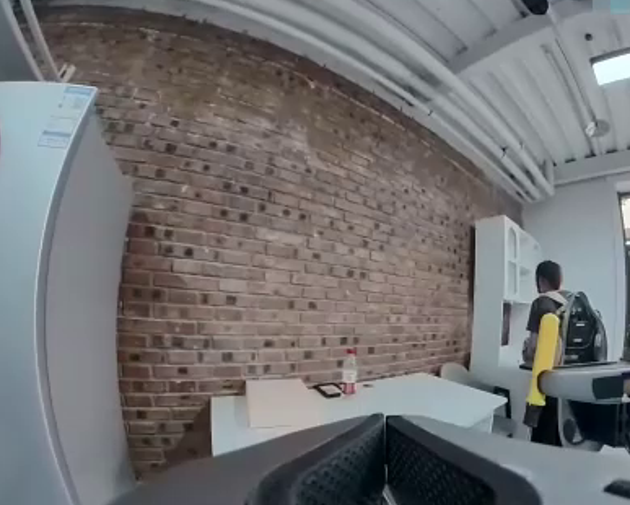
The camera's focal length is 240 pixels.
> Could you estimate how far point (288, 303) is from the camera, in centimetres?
115.4 centimetres
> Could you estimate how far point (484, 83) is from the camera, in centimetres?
156.1 centimetres
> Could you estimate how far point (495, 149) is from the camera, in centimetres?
176.2 centimetres
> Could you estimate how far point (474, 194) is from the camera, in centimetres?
197.9 centimetres
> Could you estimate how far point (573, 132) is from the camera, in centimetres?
158.8 centimetres
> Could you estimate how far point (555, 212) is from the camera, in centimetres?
212.7 centimetres
